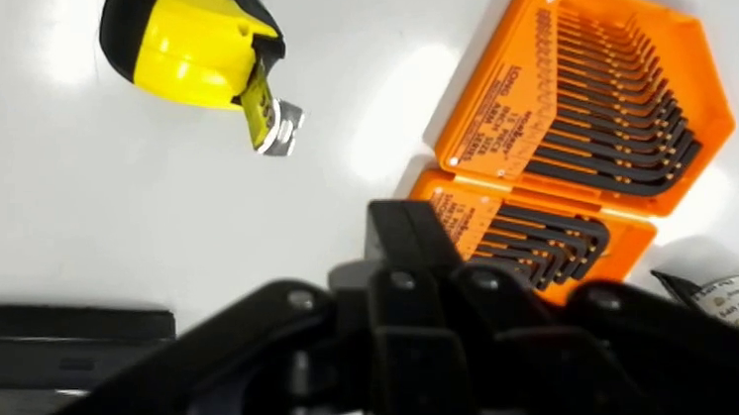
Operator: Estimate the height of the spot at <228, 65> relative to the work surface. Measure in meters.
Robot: 0.076
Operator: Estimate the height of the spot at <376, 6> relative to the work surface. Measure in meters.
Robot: 0.000
